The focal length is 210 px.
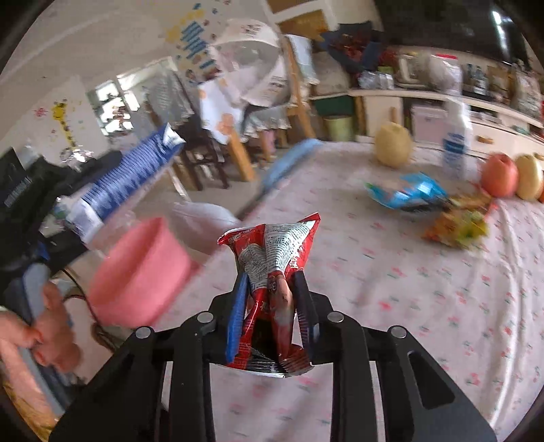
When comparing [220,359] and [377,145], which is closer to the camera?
[220,359]

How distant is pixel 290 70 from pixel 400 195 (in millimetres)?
1205

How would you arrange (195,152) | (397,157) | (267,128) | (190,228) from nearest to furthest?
(397,157)
(190,228)
(267,128)
(195,152)

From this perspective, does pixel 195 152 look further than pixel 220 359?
Yes

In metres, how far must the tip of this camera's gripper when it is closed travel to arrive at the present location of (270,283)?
0.03

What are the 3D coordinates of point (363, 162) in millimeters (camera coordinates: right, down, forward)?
(173, -121, 364)

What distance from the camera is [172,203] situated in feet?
5.71

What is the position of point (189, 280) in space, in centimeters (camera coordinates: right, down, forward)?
(-11.7, 7.7, 27.0)

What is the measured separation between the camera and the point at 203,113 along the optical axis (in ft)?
3.53

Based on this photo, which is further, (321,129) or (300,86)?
(321,129)

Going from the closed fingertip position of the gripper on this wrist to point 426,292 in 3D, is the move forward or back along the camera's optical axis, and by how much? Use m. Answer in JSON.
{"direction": "forward", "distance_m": 0.028}

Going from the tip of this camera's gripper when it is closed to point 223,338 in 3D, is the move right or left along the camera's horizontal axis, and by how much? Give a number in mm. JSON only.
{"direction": "left", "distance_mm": 20}

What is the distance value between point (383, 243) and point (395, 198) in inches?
2.40

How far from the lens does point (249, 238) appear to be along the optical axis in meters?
0.13

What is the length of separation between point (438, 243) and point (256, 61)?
1.40 m

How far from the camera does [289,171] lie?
16.39 inches

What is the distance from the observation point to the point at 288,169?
42.3cm

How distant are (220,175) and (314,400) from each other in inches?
58.62

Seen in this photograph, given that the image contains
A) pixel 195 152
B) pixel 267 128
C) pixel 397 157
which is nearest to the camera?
pixel 397 157

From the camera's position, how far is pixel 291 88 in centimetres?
111.9

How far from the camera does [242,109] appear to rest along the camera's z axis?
1.19 metres

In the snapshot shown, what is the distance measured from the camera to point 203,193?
63.48 inches

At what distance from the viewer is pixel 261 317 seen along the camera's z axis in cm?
9.6

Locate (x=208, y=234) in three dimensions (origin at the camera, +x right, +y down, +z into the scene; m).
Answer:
(-0.124, 0.018, 0.385)

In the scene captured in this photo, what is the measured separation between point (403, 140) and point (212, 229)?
14.69 inches

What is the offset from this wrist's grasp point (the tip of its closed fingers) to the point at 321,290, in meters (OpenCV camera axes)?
(0.047, 0.031, 0.075)

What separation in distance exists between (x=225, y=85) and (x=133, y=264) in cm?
113.1
